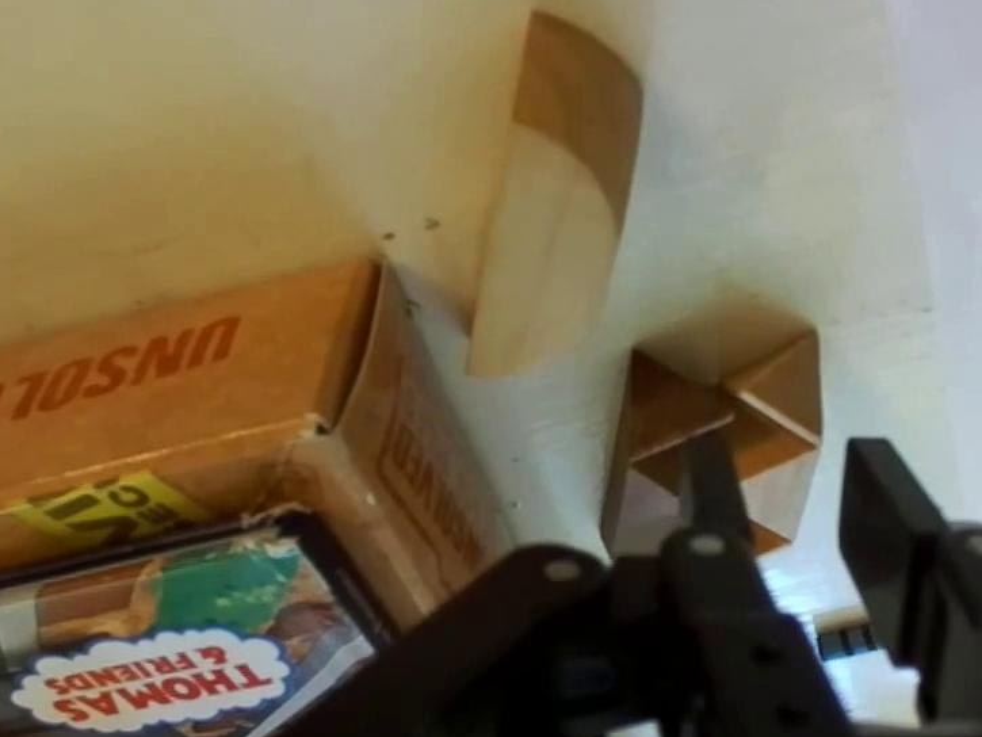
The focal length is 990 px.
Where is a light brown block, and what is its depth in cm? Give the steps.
Pixel: (556, 207)
Endpoints: (527, 368), (593, 37)
Apparent size = √((593 - 527)² + (368 - 37)²) = 338 px
Real size ≈ 6.3 cm
Depth = focal length · real size / apparent size = 990 · 6.3 / 338 = 18.5 cm
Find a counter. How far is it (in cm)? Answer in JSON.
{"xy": [772, 207], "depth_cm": 20.0}
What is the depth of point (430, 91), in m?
0.182
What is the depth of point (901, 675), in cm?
31.2
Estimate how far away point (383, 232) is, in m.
0.201
